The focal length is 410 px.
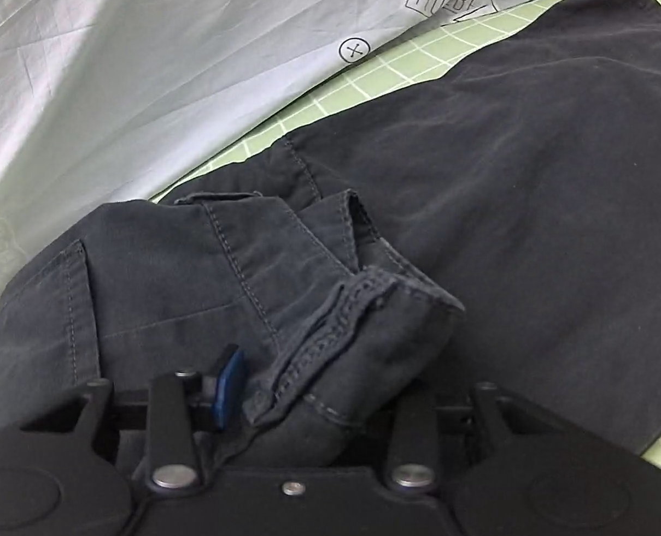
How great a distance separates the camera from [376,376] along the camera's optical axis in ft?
0.295

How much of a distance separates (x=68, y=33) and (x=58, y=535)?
1.298ft

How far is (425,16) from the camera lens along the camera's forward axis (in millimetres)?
339

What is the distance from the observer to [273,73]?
0.353m

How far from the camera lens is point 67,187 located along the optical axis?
36.1 cm

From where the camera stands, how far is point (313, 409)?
0.299 feet

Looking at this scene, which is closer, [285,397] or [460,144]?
[285,397]

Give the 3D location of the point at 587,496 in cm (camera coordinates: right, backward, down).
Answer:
(4.1, -4.6, 3.5)

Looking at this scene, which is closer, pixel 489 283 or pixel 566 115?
pixel 489 283

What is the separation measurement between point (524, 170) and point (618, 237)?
0.057 metres

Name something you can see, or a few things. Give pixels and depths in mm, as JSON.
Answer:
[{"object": "trousers", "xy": [533, 180], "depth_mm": 176}]

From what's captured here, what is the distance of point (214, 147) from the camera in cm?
36.7

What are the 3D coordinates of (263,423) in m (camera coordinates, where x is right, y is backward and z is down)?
(-0.016, -0.093, 0.038)

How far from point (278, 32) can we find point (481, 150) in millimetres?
245

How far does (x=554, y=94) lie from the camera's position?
198 mm

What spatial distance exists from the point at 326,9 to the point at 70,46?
24.3 centimetres

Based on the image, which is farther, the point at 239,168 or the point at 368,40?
the point at 368,40

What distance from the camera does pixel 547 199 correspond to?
17.5 cm
